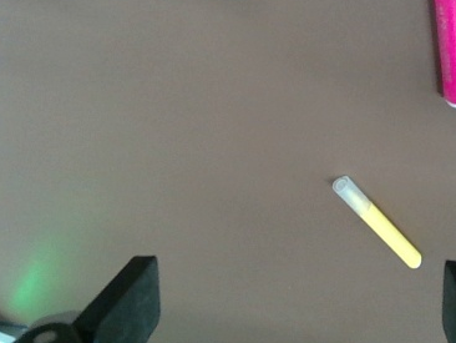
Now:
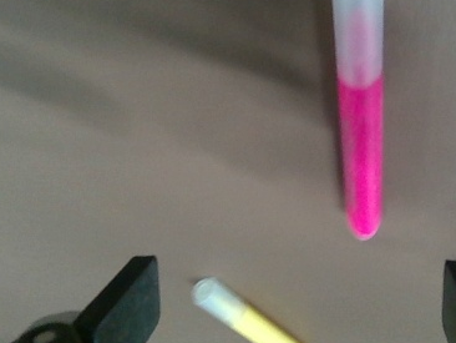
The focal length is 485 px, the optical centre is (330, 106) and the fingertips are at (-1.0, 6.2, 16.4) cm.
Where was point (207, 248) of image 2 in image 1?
[340, 146]
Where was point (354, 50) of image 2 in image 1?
out of view
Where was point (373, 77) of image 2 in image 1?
out of view
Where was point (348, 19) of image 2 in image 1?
out of view
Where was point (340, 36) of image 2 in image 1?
out of view
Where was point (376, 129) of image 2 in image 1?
out of view
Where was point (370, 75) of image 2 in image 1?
out of view
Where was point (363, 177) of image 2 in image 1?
[453, 50]
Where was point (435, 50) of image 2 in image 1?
out of view
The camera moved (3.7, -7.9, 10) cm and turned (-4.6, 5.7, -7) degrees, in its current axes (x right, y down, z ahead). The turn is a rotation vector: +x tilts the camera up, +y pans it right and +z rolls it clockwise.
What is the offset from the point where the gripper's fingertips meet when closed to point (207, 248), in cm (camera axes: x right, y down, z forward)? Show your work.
In image 1: (340, 146)
Lens distortion: small
Without the rotation = (340, 146) rotated by (4.6, -5.7, 7) degrees = (289, 105)
Parallax in y = 105 - 248 = -143 px
Pixels from centre = 105 - 106 = -1 px
Depth = (focal length * move down - pixels from centre * move ahead) / parallax = (485 * (-7.9) - (-1) * 10) / (-143) = (-3831.5 - (-10)) / (-143) = -3821.5 / (-143) = 26.7 cm
Right of the camera = (x - centre x) * depth / focal length = (207 - 330) * 26.7 / 485 = -6.8 cm
Down from the camera = (y - centre y) * depth / focal length = (248 - 106) * 26.7 / 485 = 7.8 cm
Offset = (right, down, depth) - fingertips = (-6.8, 7.8, 26.7) - (-1.0, 6.2, 16.4) = (-5.8, 1.6, 10.3) cm
Would closing now pinch that exact spot? no
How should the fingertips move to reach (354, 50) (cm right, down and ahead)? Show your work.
In image 1: out of view, so can't triangulate
Depth by eye ≈ 15.4 cm
Right of the camera = (x - centre x) * depth / focal length = (354 - 330) * 15.4 / 485 = 0.8 cm
Down from the camera = (y - centre y) * depth / focal length = (50 - 106) * 15.4 / 485 = -1.8 cm
Offset = (right, down, depth) - fingertips = (0.8, -1.8, 15.4) - (-1.0, 6.2, 16.4) = (1.8, -8.0, -1.0) cm
Would closing now pinch that exact spot? no
